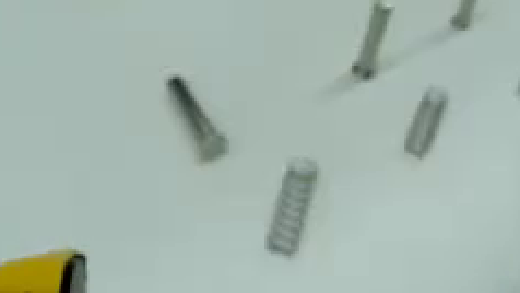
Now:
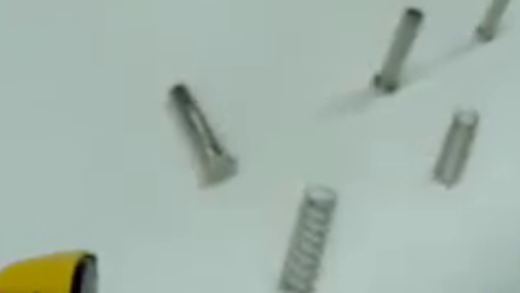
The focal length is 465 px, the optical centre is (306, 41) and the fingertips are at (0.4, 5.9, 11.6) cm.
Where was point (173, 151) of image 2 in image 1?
[170, 133]
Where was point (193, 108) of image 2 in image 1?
[188, 96]
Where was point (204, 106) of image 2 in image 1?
[198, 95]
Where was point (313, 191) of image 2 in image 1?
[296, 163]
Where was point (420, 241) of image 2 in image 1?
[395, 206]
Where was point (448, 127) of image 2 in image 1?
[419, 106]
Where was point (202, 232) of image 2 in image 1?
[195, 206]
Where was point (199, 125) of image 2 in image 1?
[194, 110]
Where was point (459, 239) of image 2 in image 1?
[433, 204]
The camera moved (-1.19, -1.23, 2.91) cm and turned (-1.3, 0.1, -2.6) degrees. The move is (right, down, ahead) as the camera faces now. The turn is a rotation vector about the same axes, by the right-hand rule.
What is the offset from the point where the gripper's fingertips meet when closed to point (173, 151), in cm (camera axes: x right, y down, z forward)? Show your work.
Same point in image 1: (170, 133)
Lens distortion: small
Corrected for the turn = (170, 133) rotated by (1.3, -0.1, 2.6) degrees = (166, 116)
Disparity in y = 116 - 151 = -35 px
Pixels from centre = 116 - 41 = 75 px
Depth = (focal length · move down - pixels from centre · move ahead) / disparity = (465 · (-1.23) - 75 · 2.91) / (-35) = (-571.95 - 218.25) / (-35) = -790.2 / (-35) = 22.6 cm
Right of the camera ≈ -6.8 cm
Down from the camera ≈ 5.7 cm
From the fingertips = (right, down, depth) - fingertips = (-6.8, 5.7, 22.6) - (0.4, 5.9, 11.6) = (-7.2, -0.2, 11.0) cm
Between the fingers? no
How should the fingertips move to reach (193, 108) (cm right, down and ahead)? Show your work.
Same point in image 1: (188, 96)
Lens distortion: small
Corrected for the turn = (188, 96) rotated by (1.3, -0.1, 2.6) degrees = (185, 80)
Disparity in y = 80 - 108 = -28 px
Pixels from centre = 80 - 41 = 39 px
Depth = (focal length · move down - pixels from centre · move ahead) / disparity = (465 · (-1.23) - 39 · 2.91) / (-28) = (-571.95 - 113.49) / (-28) = -685.44 / (-28) = 24.5 cm
Right of the camera ≈ -6.2 cm
Down from the camera ≈ 3.6 cm
From the fingertips = (right, down, depth) - fingertips = (-6.2, 3.6, 24.5) - (0.4, 5.9, 11.6) = (-6.6, -2.3, 12.9) cm
Between the fingers? no
